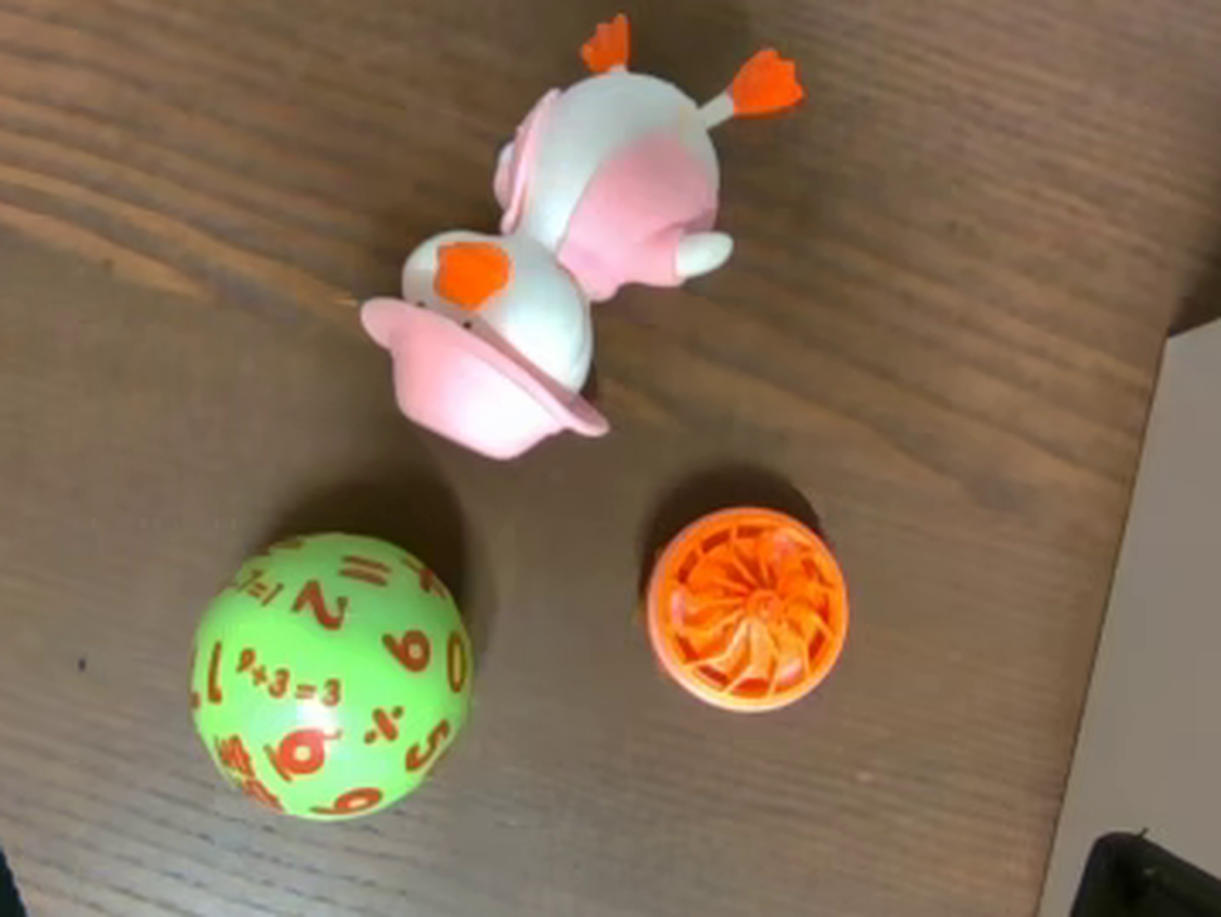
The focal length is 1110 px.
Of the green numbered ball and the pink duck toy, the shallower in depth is the green numbered ball.
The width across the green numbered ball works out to 6.0 cm.
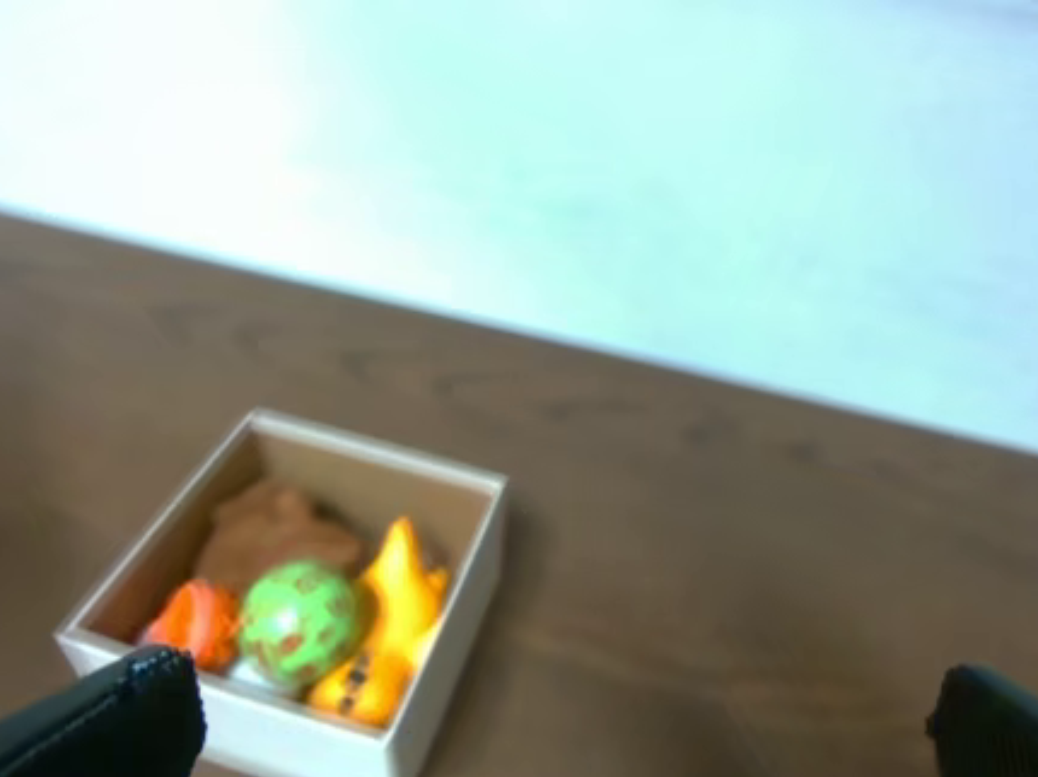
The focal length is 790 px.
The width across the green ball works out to 6.2 cm.
